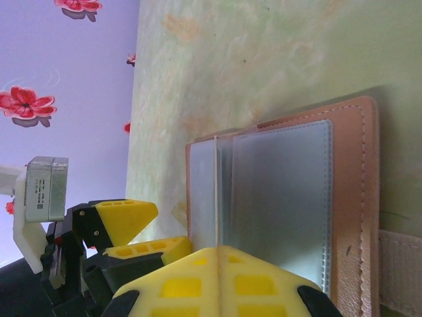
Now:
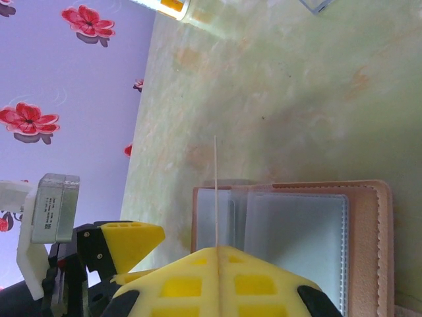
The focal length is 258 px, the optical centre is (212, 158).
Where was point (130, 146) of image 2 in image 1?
[129, 123]
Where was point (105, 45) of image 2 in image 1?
[93, 20]
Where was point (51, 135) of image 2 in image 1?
[49, 117]
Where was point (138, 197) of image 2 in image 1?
[139, 170]
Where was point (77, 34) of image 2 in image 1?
[62, 9]
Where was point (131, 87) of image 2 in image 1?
[124, 63]
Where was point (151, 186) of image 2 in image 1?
[149, 157]
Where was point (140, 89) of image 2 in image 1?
[133, 63]
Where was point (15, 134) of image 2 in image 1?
[13, 119]
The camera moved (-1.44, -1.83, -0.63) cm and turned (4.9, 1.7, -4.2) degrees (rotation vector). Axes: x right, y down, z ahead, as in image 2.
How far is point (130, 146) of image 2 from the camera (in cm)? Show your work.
In image 1: (129, 123)
Lens distortion: small
With the camera's turn undone = (129, 123) rotated by (-4.9, -1.7, 4.2) degrees = (123, 139)
Disparity in x = 123 - 130 = -7 px, too small to triangulate
Depth by eye ≈ 67.0 cm
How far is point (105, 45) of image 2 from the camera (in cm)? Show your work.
In image 1: (93, 20)
Lens distortion: small
With the camera's turn undone = (93, 20) rotated by (-4.9, -1.7, 4.2) degrees = (98, 37)
Disparity in y = 37 - 45 = -8 px, too small to triangulate
Depth by eye ≈ 64.4 cm
